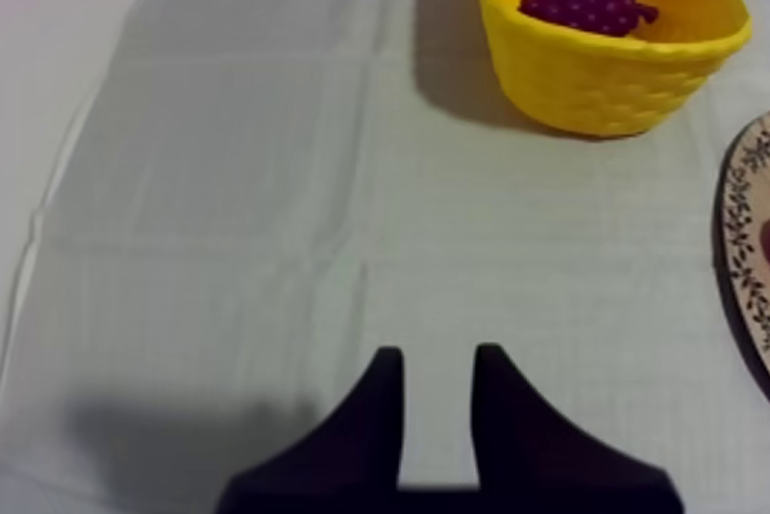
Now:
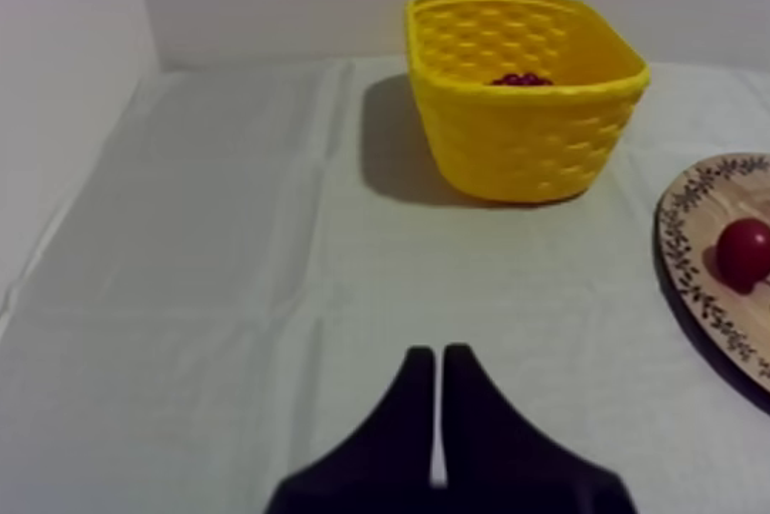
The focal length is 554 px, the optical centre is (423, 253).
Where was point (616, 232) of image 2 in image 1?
[680, 184]
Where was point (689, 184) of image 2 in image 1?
[762, 136]
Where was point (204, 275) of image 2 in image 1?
[241, 199]
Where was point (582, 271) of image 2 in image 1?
[639, 228]
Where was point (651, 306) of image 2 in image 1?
[700, 281]
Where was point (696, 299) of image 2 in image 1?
[745, 285]
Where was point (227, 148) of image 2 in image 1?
[262, 31]
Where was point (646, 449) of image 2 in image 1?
[666, 439]
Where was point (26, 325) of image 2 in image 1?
[57, 255]
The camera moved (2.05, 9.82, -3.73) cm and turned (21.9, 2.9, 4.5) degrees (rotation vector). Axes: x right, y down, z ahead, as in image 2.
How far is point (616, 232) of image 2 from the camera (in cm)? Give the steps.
Match in image 1: (680, 184)
Lens distortion: too large to triangulate
Estimated depth ≈ 42.3 cm
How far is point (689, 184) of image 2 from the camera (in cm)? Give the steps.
Match in image 1: (762, 136)
Lens distortion: too large to triangulate
Estimated depth ≈ 45.2 cm
